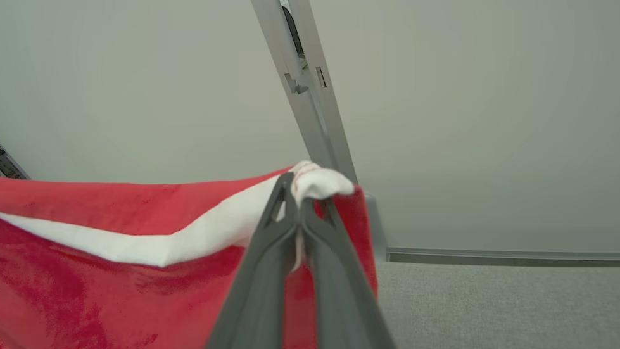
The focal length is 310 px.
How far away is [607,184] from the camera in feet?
1.510

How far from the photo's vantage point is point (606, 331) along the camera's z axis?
0.243 meters

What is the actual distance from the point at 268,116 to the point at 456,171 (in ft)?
1.049

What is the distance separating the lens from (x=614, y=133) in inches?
16.44

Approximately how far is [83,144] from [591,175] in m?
0.988

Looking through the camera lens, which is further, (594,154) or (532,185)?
(532,185)

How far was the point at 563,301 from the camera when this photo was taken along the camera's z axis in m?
0.271

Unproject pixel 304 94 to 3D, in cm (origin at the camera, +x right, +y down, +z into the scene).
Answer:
(-0.8, -12.9, 50.1)

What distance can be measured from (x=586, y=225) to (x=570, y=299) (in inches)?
12.59

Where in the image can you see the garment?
[92, 283]

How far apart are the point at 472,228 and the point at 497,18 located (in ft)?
1.140

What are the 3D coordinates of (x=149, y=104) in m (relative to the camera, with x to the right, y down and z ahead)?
(-0.319, -0.138, 0.595)

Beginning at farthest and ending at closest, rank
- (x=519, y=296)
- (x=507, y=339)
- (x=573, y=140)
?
(x=573, y=140) > (x=519, y=296) > (x=507, y=339)

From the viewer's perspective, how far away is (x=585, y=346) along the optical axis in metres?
0.238

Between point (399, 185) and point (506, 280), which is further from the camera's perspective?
point (399, 185)

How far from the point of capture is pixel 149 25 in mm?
494

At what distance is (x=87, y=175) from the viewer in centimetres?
78.8

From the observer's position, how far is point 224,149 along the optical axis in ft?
2.009
